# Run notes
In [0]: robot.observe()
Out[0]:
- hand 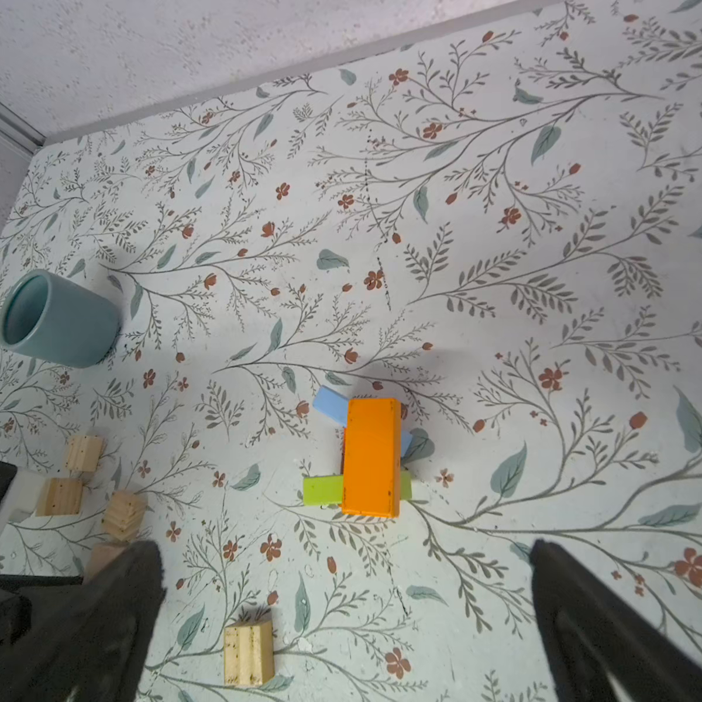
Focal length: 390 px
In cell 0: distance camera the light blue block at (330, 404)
24.7 cm.

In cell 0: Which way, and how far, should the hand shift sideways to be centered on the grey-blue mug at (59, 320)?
26.0 cm to the left.

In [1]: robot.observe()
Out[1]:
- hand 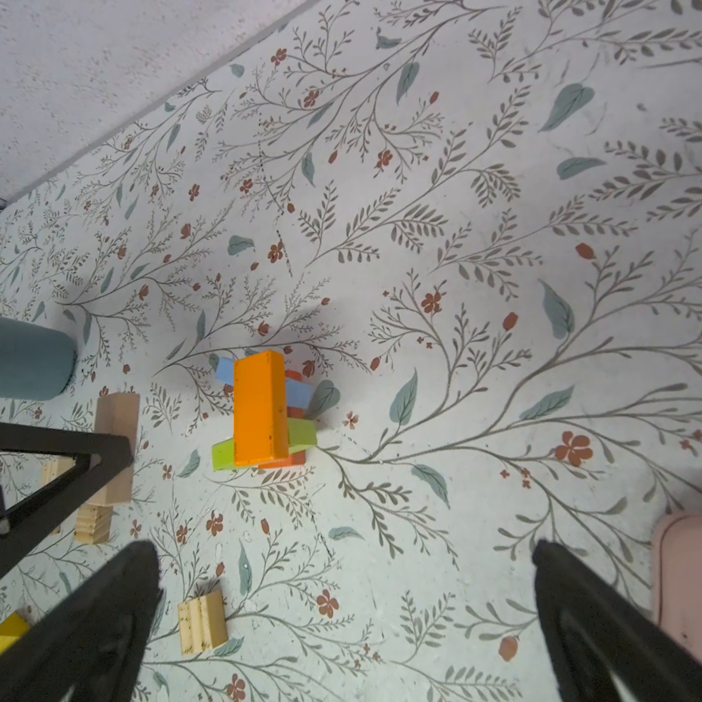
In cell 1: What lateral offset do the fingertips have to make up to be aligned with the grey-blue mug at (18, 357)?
32.3 cm to the left.

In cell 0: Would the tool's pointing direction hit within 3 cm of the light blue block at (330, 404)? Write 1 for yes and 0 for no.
0

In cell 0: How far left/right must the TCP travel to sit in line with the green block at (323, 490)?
1.2 cm to the left.

